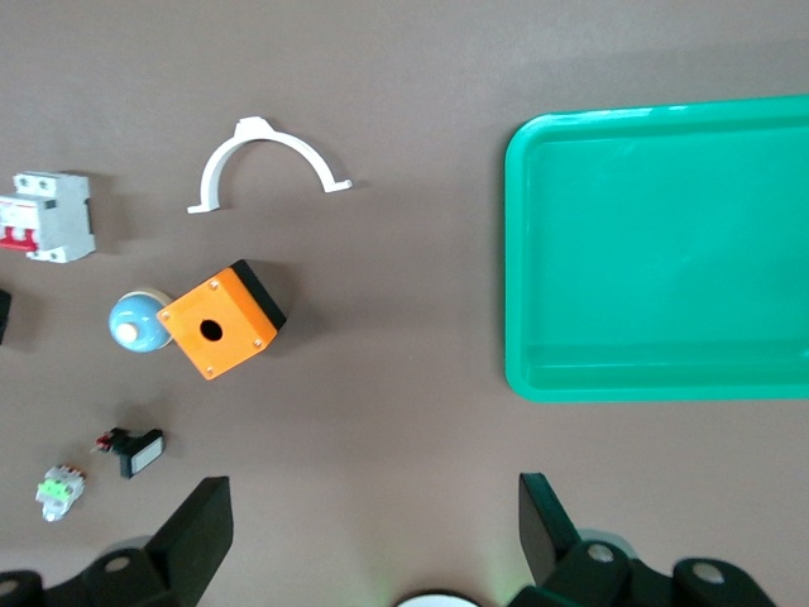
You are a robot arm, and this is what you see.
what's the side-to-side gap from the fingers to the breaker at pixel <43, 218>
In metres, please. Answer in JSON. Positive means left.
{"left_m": 0.301}
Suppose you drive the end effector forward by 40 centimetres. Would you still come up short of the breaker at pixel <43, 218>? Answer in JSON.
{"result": false}
